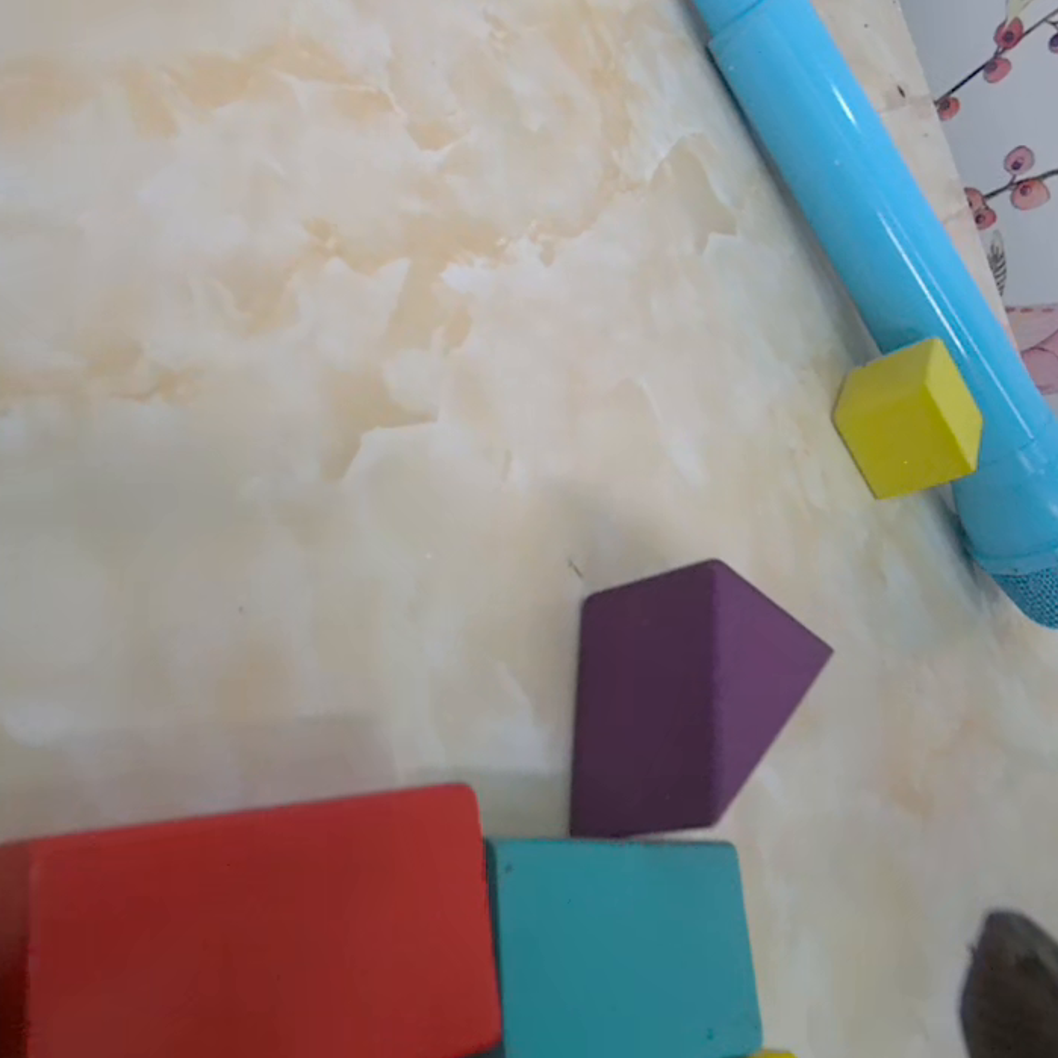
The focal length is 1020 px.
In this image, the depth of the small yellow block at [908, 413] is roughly 28.9 centimetres.
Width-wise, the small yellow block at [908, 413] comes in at 3.7 centimetres.
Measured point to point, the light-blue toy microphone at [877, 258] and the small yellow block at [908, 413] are 5.0 centimetres apart.
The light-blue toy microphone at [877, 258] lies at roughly 31.2 centimetres from the camera.
